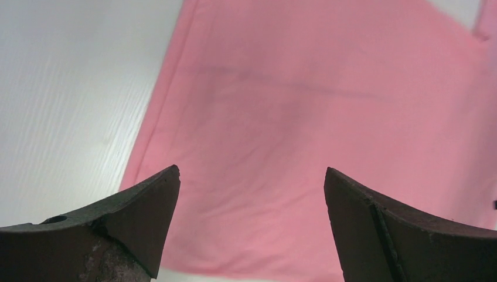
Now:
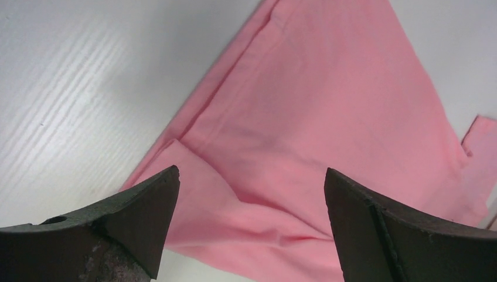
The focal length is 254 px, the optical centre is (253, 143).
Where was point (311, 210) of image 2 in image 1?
[307, 135]
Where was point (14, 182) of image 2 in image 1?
[55, 137]
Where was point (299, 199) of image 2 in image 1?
[290, 125]
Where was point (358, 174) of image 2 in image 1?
[347, 92]
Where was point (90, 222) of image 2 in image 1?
on the gripper
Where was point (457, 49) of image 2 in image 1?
out of view
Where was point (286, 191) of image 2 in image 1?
[273, 118]
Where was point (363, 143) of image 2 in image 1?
[340, 60]
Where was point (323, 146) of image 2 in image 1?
[297, 70]
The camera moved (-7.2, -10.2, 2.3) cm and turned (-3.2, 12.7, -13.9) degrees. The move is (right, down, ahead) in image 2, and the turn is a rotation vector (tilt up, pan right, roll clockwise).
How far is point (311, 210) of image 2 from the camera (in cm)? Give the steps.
In image 1: (307, 135)
Lens distortion: small
With the camera's turn undone = (307, 135) rotated by (3.2, -12.7, 13.9) degrees = (253, 127)
Shift in y = 127 - 210 = -83 px
Pixels from centre = 127 - 143 = -16 px
Depth = (focal length * move down - pixels from centre * move ahead) / shift = (254 * (-10.2) - (-16) * 2.3) / (-83) = (-2590.8 - (-36.8)) / (-83) = -2554 / (-83) = 30.8 cm
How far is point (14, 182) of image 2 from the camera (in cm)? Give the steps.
In image 1: (55, 137)
Lens distortion: small
With the camera's turn undone = (55, 137) rotated by (3.2, -12.7, 13.9) degrees = (-47, 52)
Shift in y = 52 - 182 = -130 px
Pixels from centre = 52 - 143 = -91 px
Depth = (focal length * move down - pixels from centre * move ahead) / shift = (254 * (-10.2) - (-91) * 2.3) / (-130) = (-2590.8 - (-209.3)) / (-130) = -2381.5 / (-130) = 18.3 cm
